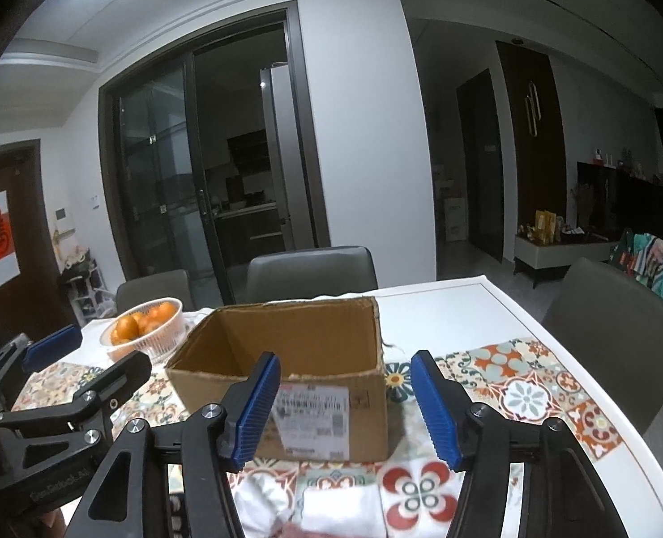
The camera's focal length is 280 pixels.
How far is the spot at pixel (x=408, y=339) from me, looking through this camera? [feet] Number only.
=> 1.6
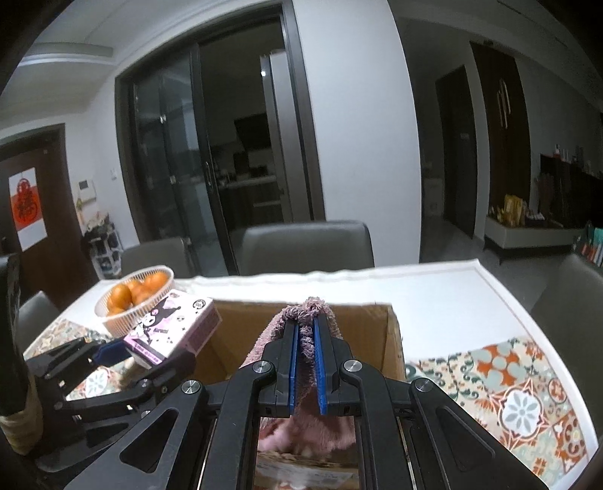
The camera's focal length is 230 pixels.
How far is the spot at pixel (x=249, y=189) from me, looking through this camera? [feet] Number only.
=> 10.6
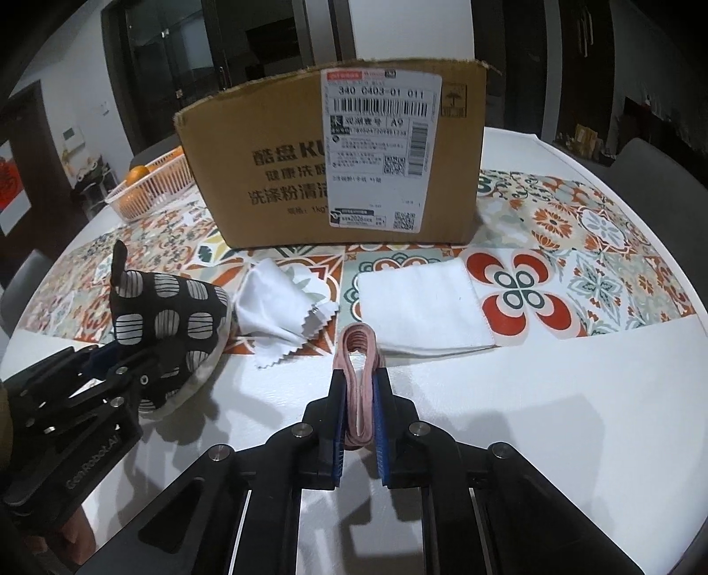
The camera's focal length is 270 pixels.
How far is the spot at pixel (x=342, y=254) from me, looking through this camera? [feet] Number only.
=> 0.7
